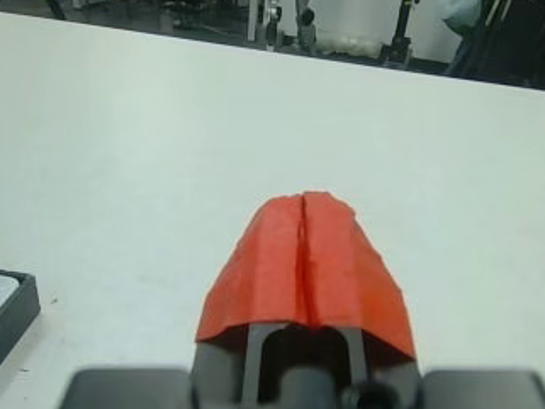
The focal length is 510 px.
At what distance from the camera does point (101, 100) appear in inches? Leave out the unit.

18.5

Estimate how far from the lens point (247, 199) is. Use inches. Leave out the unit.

13.5

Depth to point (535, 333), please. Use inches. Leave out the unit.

9.8

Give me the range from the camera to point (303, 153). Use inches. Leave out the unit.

16.4

